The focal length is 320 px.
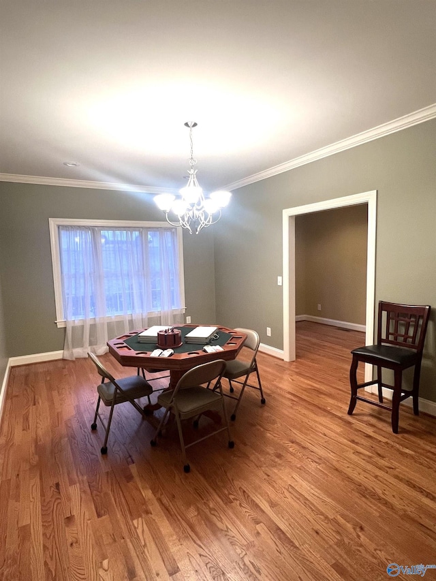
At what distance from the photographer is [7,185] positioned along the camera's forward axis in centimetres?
432

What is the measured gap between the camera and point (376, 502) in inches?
76.3

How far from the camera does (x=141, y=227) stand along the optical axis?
5191 millimetres

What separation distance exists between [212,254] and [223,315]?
112 centimetres

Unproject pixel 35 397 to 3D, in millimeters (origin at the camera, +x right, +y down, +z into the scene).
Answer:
(-1998, 1168, 3543)

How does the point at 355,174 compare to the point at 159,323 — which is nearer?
the point at 355,174

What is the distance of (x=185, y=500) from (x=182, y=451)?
0.33 metres

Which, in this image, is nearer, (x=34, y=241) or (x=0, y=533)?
(x=0, y=533)

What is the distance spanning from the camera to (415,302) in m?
2.91

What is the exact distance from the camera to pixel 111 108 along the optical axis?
245cm

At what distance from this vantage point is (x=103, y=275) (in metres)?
4.90

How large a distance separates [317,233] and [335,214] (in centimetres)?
54

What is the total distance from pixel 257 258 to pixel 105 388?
2.90m

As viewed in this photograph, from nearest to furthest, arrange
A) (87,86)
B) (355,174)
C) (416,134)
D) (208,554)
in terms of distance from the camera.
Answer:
(208,554) → (87,86) → (416,134) → (355,174)

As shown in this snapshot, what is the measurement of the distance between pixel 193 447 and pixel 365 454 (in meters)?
1.28

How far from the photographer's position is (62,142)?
3.12 m

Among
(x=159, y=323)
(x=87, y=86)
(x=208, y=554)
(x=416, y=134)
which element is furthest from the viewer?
(x=159, y=323)

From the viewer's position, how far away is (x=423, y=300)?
9.33 ft

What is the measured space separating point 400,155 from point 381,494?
271 cm

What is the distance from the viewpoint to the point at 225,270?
18.4 ft

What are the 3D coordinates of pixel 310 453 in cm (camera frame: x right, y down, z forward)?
(69, 122, 242)

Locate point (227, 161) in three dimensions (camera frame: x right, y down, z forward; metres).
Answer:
(0.12, -1.55, 3.88)
